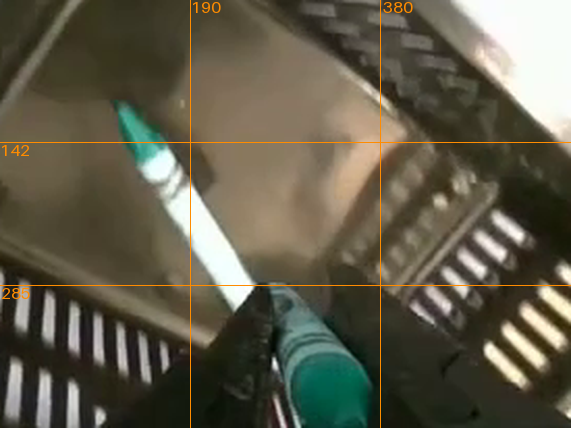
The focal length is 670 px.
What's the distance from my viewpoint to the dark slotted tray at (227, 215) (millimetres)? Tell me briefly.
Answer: Depth: 177mm.
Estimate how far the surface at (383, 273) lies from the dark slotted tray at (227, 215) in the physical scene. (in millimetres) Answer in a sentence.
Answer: My estimate is 53mm.
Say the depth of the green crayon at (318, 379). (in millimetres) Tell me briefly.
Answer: 79mm or so.
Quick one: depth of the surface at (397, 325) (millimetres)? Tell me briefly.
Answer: Approximately 85mm.
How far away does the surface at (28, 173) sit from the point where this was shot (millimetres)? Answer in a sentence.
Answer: The camera is 151mm from the surface at (28, 173).
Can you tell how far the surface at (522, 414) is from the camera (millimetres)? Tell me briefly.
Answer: 65mm, roughly.
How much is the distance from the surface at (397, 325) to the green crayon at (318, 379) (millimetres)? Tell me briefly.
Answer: About 13mm apart.
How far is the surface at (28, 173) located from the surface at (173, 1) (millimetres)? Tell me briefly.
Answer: ~52mm
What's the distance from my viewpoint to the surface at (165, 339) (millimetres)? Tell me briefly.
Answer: Approximately 181mm.
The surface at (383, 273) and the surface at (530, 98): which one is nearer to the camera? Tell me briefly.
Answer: The surface at (530, 98), I think.
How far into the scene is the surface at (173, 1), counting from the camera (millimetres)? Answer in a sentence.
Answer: It's roughly 144mm from the lens.
